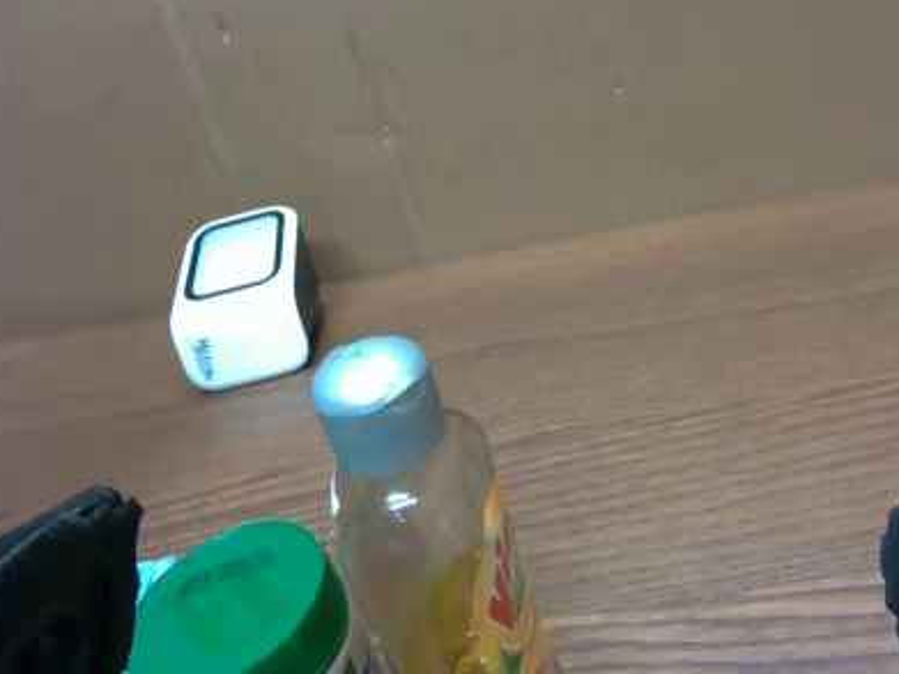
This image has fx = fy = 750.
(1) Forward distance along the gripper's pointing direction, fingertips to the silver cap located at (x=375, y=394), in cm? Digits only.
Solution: 8.0
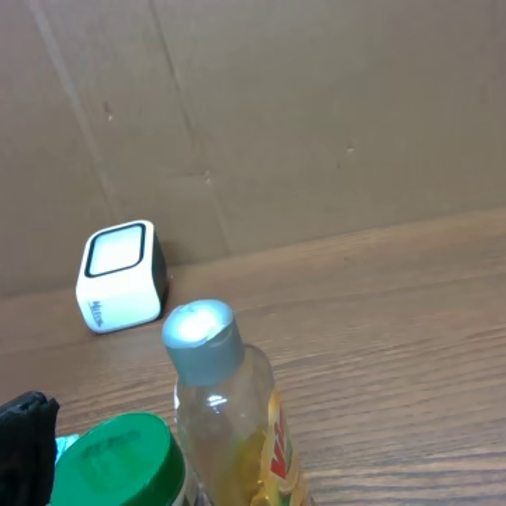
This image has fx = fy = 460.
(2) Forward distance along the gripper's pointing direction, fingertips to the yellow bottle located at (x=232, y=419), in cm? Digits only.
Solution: 7.4
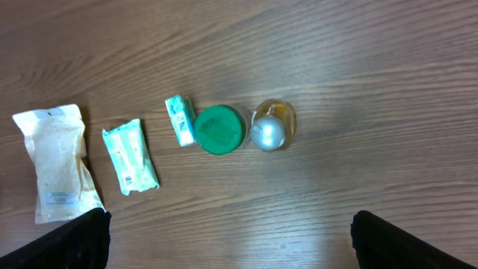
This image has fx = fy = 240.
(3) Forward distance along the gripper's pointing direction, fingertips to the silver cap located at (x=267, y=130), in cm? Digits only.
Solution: 12.6
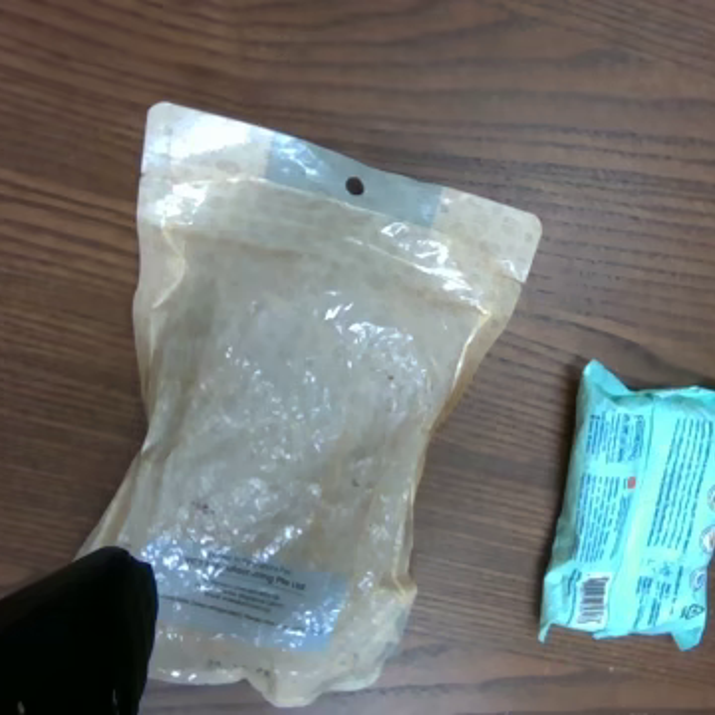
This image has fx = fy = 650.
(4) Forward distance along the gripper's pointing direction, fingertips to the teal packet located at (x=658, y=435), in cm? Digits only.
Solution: 16.2
